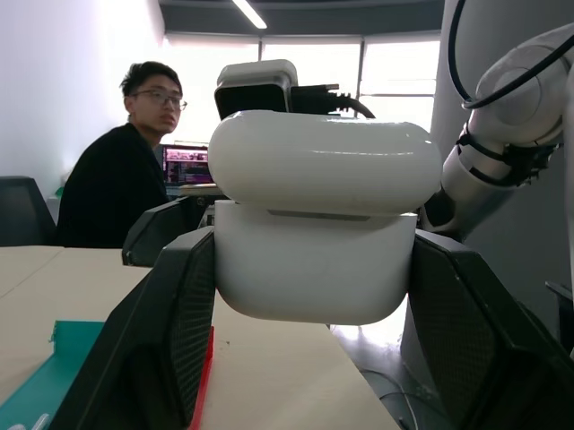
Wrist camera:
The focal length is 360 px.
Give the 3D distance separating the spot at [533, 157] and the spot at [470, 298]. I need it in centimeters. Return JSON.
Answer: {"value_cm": 28.4}
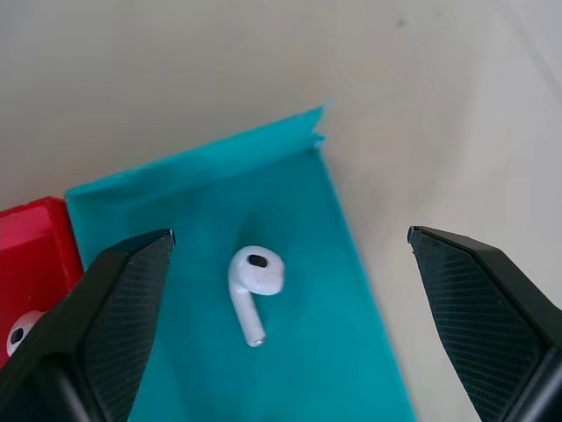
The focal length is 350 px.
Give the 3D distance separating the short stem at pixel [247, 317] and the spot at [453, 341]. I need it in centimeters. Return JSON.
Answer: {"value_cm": 9.3}
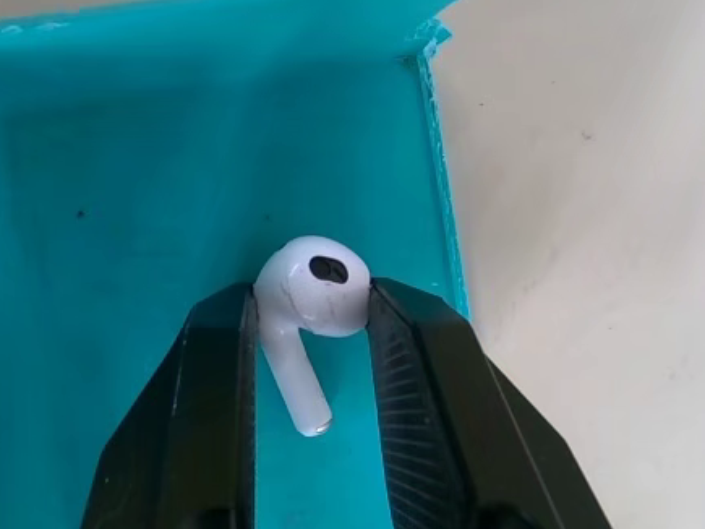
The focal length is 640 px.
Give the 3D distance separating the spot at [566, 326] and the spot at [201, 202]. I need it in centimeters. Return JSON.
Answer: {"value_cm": 7.6}
